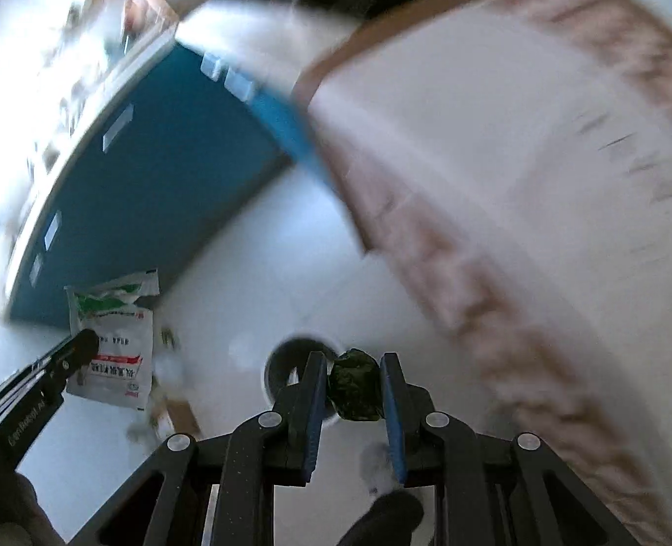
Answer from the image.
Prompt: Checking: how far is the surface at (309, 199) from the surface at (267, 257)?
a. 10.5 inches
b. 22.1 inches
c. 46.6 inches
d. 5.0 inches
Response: a

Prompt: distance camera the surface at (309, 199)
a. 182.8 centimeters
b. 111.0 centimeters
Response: b

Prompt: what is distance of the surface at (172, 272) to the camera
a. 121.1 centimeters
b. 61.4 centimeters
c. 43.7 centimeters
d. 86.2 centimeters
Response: a

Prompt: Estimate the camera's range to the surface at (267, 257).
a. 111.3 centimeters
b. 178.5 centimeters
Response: a

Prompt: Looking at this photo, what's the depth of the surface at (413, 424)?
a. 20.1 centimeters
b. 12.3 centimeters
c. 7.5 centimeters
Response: c

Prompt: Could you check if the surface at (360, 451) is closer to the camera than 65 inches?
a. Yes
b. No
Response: a

